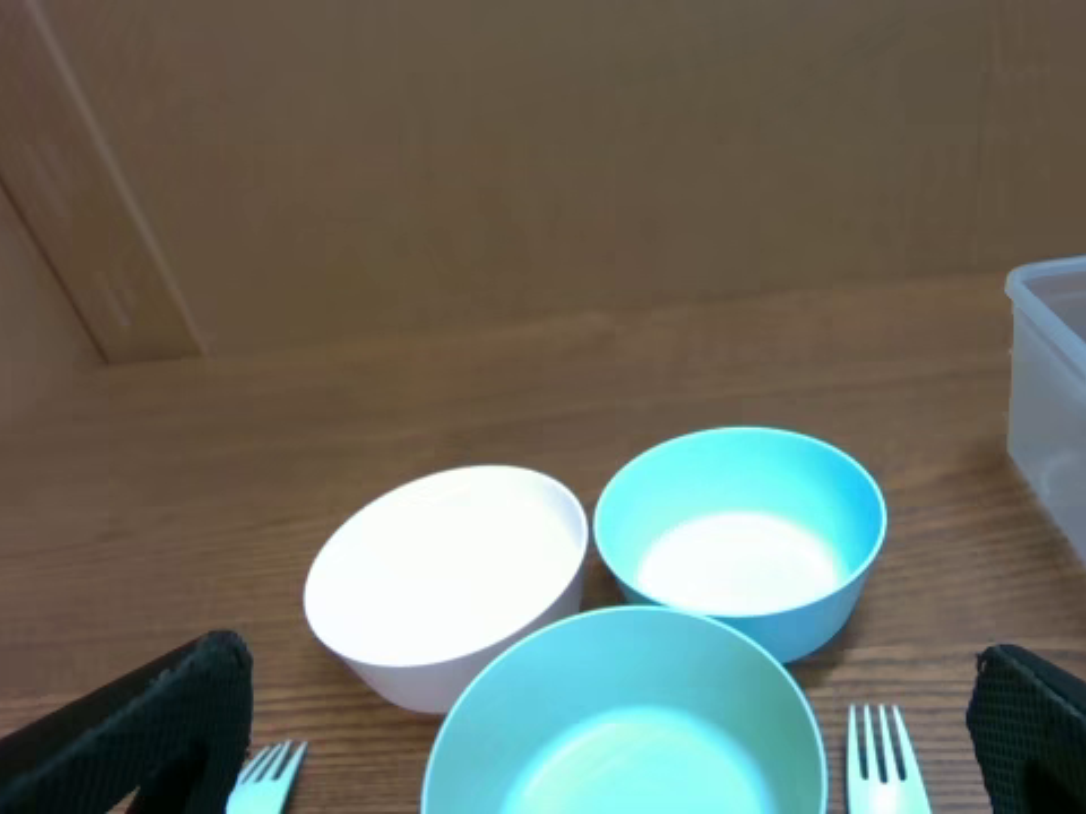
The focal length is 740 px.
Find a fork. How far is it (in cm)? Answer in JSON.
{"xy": [265, 778], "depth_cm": 27.1}
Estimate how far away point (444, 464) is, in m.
0.455
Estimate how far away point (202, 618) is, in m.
0.364
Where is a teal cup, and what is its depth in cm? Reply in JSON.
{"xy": [743, 509], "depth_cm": 37.0}
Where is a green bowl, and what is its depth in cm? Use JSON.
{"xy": [639, 713], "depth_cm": 27.3}
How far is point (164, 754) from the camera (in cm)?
7.7
